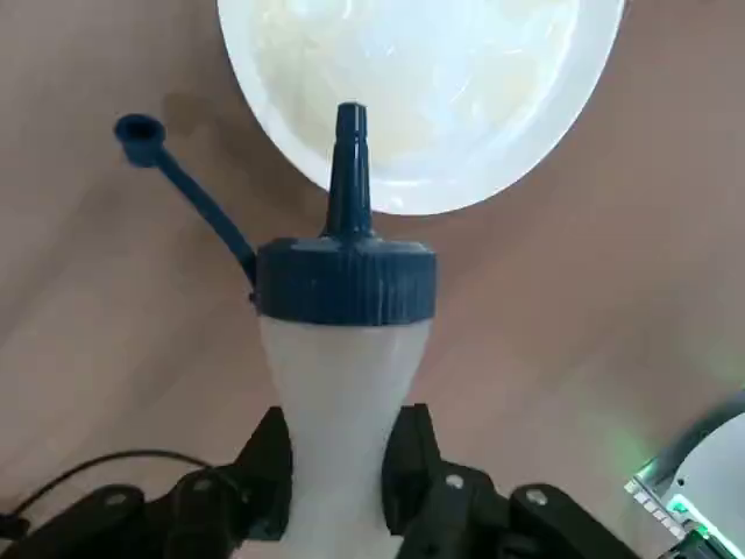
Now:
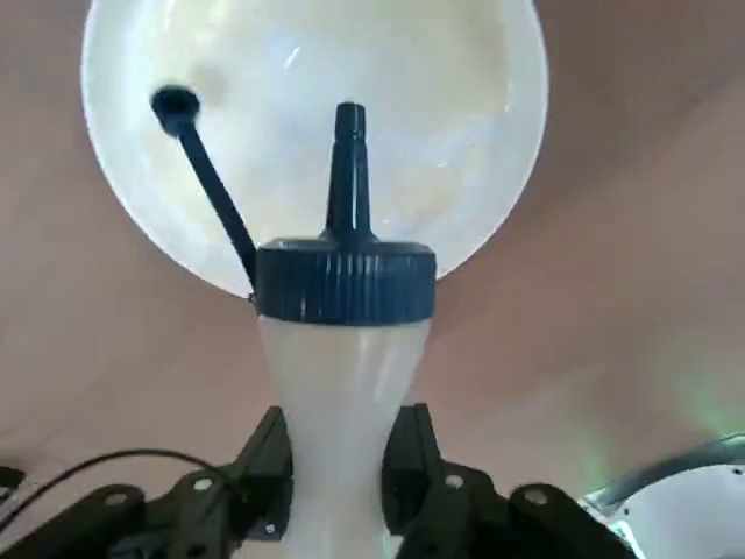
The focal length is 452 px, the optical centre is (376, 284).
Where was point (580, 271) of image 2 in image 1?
[633, 180]
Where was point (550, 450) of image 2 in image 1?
[605, 413]
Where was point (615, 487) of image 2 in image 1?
[661, 460]
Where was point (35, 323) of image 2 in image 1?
[87, 274]
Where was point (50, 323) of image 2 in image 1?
[105, 273]
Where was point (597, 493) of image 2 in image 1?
[643, 471]
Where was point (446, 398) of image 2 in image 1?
[513, 351]
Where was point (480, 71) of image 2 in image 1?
out of view
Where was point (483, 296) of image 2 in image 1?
[551, 213]
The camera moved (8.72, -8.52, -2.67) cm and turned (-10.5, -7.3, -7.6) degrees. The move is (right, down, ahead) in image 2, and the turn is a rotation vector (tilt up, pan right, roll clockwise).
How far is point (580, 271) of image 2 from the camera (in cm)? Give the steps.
Same point in image 1: (633, 180)
Lens distortion: small
With the camera's turn undone = (633, 180) rotated by (10.5, 7.3, 7.6) degrees = (754, 119)
Parallax in x = 754 - 580 = 174 px
Pixels from centre = 754 - 376 = 378 px
Depth = (focal length * move right - pixels from centre * move ahead) / parallax = (452 * 8.72 - 378 * (-2.67)) / 174 = (3941.44 - (-1009.26)) / 174 = 4950.7 / 174 = 28.5 cm
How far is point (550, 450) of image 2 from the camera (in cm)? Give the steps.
Same point in image 1: (605, 413)
Lens distortion: small
With the camera's turn undone = (605, 413) rotated by (10.5, 7.3, 7.6) degrees = (656, 367)
Parallax in x = 656 - 550 = 106 px
Pixels from centre = 656 - 376 = 280 px
Depth = (focal length * move right - pixels from centre * move ahead) / parallax = (452 * 8.72 - 280 * (-2.67)) / 106 = (3941.44 - (-747.6)) / 106 = 4689.04 / 106 = 44.2 cm
